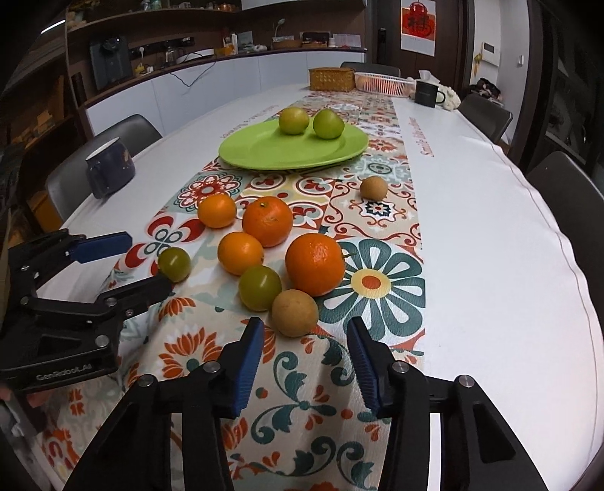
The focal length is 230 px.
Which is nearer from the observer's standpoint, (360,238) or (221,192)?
(360,238)

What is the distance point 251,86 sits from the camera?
1.49m

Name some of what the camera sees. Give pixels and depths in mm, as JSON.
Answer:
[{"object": "round brown fruit", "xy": [295, 312], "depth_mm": 127}, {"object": "white tablecloth", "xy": [491, 234], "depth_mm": 195}]

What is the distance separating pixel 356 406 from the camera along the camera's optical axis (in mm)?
110

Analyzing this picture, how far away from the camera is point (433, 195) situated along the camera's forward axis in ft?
0.78

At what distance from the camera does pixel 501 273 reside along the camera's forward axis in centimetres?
16.2

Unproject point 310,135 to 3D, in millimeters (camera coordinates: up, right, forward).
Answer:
(208, 7, 348)

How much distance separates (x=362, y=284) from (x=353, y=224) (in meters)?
0.07

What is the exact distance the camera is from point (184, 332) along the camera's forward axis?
0.14 m

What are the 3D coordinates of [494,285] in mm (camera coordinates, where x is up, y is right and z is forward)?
(-23, 166, 154)

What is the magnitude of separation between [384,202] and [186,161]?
32.1 cm

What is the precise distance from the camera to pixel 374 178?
0.704ft

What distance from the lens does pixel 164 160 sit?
0.36 m

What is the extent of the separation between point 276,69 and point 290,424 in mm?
2215

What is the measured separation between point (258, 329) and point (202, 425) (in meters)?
0.06

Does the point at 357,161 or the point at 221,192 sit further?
the point at 357,161

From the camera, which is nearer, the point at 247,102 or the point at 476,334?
the point at 476,334

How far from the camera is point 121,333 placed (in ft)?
0.46
